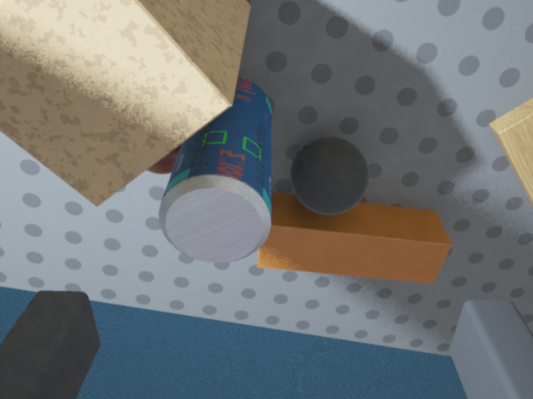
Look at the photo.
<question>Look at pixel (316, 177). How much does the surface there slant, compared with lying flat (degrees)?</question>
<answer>38 deg</answer>
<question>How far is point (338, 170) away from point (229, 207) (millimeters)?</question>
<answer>110 millimeters</answer>
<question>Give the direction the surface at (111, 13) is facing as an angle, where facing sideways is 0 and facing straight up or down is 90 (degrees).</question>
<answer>90 deg</answer>
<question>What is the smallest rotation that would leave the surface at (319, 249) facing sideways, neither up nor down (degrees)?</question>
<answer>90 deg</answer>
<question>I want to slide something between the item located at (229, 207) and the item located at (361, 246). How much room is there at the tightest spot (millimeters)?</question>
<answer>47 millimeters</answer>
